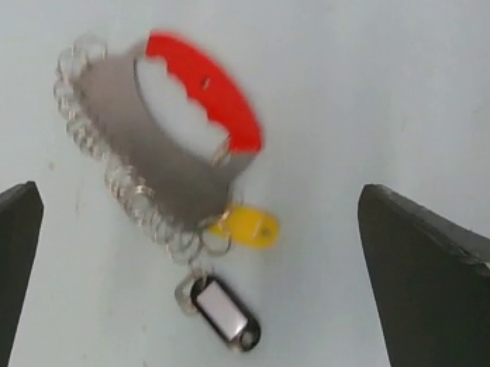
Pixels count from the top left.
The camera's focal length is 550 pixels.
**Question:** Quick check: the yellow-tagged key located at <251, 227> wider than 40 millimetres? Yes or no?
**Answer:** No.

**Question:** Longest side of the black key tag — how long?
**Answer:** Approx. 53 millimetres.

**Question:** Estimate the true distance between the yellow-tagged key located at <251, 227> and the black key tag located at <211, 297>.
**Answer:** Approx. 46 millimetres.

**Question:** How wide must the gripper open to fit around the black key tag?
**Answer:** Approx. 21 millimetres.

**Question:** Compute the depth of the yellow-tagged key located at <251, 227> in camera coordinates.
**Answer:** Approx. 318 millimetres.

